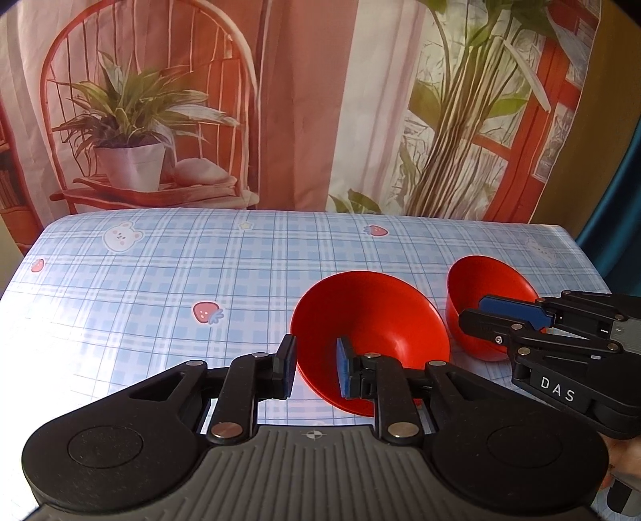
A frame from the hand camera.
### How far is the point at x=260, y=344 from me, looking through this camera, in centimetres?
23.2 centimetres

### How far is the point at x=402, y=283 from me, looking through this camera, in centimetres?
22.5 centimetres

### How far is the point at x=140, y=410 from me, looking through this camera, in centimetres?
6.0 centimetres

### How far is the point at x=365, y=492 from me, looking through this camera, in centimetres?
4.2 centimetres

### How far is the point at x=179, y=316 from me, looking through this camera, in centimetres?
23.9 centimetres

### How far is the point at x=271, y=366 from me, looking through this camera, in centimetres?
10.4 centimetres

